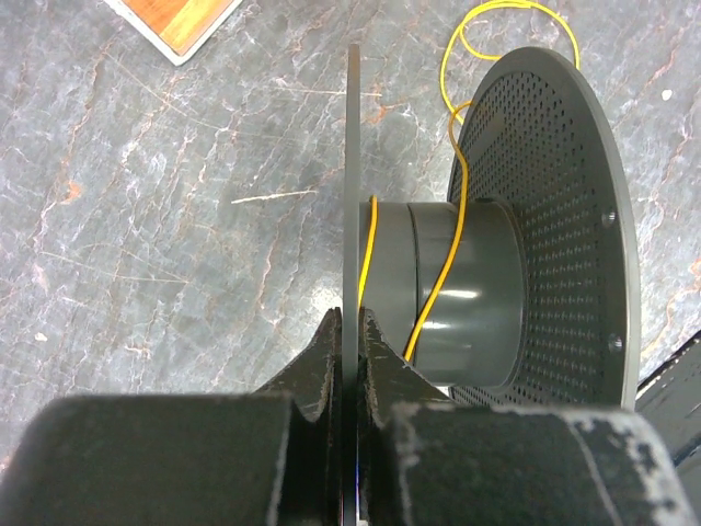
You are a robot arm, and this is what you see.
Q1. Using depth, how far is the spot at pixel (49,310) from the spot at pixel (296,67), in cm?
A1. It comes to 28.6 cm.

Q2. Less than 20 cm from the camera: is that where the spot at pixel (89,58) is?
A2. No

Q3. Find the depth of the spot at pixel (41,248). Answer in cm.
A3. About 35.3 cm from the camera.

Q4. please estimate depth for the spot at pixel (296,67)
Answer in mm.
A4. It's roughly 333 mm from the lens.

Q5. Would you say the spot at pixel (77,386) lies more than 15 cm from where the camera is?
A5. Yes

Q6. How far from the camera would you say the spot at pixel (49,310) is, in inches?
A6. Somewhere near 14.0 in.

